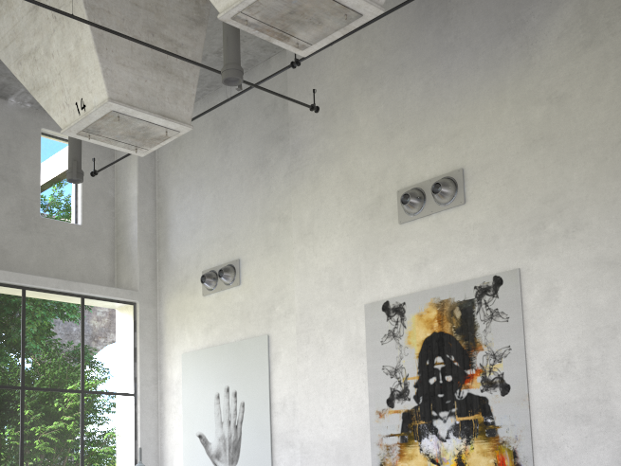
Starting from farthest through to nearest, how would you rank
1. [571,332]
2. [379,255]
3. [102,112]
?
[379,255], [102,112], [571,332]

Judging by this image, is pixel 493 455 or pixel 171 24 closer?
pixel 493 455

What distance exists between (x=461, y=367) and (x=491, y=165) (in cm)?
246

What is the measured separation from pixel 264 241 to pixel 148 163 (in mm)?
3824

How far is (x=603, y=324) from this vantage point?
29.7ft

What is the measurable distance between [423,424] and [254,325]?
418 centimetres

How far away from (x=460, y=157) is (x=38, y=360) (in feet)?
85.2

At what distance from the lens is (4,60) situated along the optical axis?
436 inches

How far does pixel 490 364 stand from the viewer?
9884 millimetres

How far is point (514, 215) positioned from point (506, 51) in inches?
79.7

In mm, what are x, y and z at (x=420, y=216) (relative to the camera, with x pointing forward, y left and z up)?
(11065, -1411, 194)

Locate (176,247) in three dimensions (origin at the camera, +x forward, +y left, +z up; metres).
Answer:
(15.68, 2.51, -0.27)

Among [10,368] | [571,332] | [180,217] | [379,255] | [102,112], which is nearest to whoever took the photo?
[571,332]

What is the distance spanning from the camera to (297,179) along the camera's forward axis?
12.9 m

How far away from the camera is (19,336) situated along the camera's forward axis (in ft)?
110

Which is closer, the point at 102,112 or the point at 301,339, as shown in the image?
the point at 102,112

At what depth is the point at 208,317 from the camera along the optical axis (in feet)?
48.0

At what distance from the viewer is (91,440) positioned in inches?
1333

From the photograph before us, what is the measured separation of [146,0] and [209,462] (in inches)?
296

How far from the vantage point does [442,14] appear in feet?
37.8

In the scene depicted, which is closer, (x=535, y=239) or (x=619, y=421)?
(x=619, y=421)

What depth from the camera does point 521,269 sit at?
389 inches

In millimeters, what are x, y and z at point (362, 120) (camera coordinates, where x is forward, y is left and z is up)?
(12171, -715, 1541)
